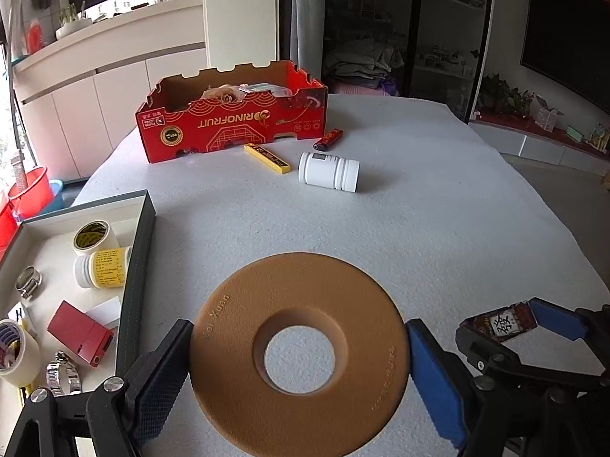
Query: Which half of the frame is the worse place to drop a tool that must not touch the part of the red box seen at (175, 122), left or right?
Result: left
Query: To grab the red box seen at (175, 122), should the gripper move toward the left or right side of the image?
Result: left
